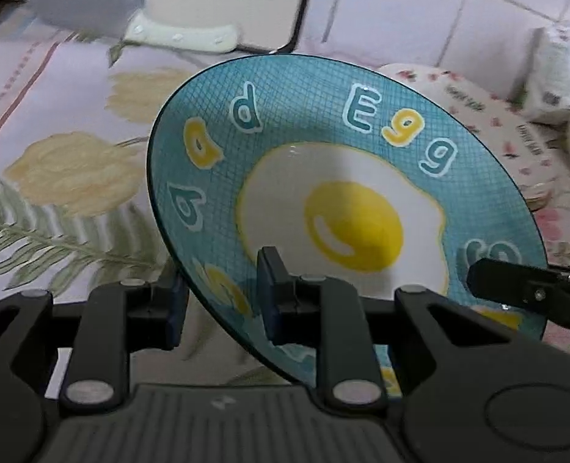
In this picture, how far from the camera is pixel [6, 197], in centimeters? Just the number. -> 25.2
In this picture, how far from the camera is pixel [12, 371], in centimeters? Just the number. -> 6.4
In this picture, how far from the camera is pixel [234, 344], in centimeters? Just the number. -> 24.1
In this picture, how far from the camera is the teal plate near [344, 168], in centimeters? Just the number. -> 23.0
In this picture, how far from the camera is pixel [109, 260], in centimeters? Just the number. -> 24.9
In this picture, how far from the camera is the rabbit plates near [459, 98], in centimeters? Just the number. -> 45.6
the camera and pixel [383, 176] more than 10 centimeters apart? -> yes
